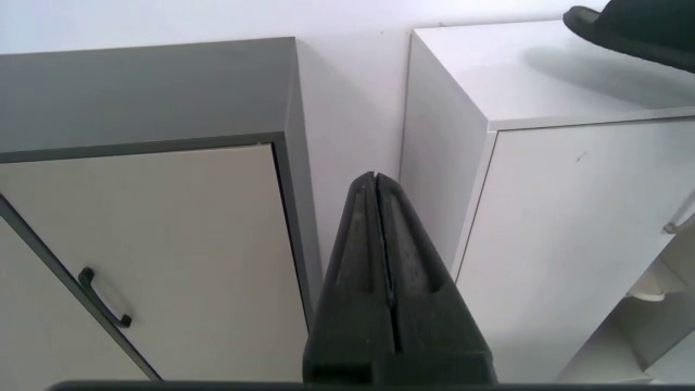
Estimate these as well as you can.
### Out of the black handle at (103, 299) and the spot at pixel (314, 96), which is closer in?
the black handle at (103, 299)

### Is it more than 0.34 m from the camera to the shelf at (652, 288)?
yep

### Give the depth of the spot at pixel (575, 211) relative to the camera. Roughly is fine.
0.38 m

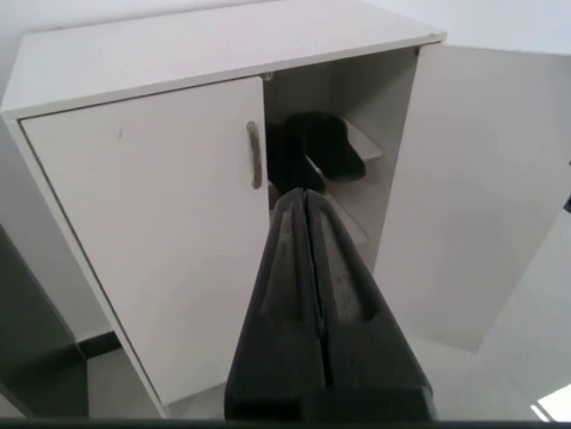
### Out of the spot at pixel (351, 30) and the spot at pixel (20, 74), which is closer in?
the spot at pixel (20, 74)

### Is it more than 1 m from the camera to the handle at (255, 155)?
nope

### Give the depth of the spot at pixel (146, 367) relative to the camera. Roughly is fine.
0.71 m

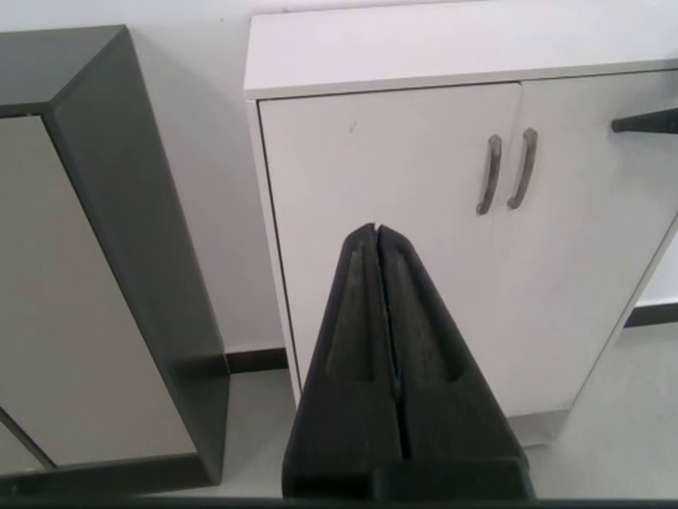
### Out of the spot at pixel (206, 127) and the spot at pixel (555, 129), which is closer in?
the spot at pixel (555, 129)

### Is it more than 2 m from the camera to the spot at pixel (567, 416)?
nope

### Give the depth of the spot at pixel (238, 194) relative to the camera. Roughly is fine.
0.81 m

